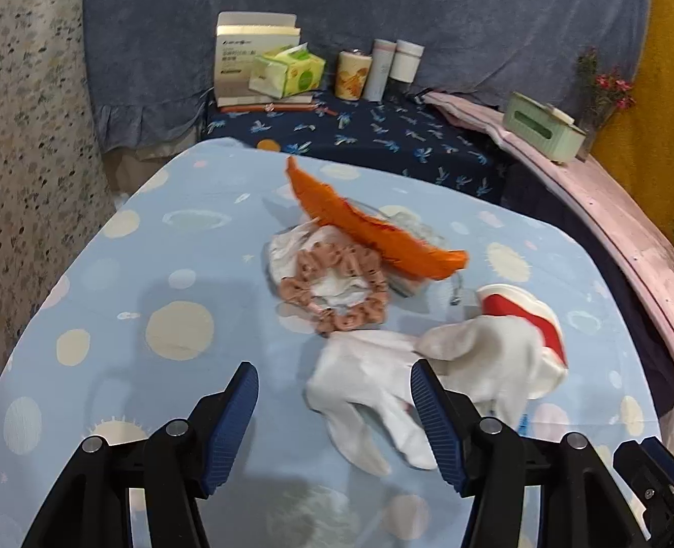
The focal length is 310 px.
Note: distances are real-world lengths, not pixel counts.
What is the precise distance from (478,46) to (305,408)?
107.0 cm

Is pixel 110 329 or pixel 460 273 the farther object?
pixel 460 273

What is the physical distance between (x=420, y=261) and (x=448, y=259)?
21mm

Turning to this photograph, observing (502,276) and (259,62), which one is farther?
(259,62)

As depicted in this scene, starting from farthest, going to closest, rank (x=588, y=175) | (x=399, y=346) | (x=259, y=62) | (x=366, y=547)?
(x=588, y=175), (x=259, y=62), (x=399, y=346), (x=366, y=547)

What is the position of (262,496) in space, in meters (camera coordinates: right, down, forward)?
(-0.041, 0.122, 0.137)

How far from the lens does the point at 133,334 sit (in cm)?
19.0

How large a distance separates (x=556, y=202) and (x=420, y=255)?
0.66 m

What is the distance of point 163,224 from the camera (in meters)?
0.28

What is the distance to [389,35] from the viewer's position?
2.243ft

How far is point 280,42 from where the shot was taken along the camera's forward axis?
23.67 inches

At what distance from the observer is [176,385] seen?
173 millimetres

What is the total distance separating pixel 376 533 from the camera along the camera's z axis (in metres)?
0.13

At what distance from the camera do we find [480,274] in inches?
11.70

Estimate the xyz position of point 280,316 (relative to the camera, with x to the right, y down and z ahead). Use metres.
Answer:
(-0.041, 0.031, 0.225)

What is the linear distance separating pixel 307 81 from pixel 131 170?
0.55m

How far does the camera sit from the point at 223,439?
74 mm

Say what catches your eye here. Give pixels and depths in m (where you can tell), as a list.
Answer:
- pink scrunchie [337,289]: 0.231 m
- orange feather [367,228]: 0.211 m
- light-blue dotted table [128,309]: 0.203 m
- crushed red-and-white paper cup [530,319]
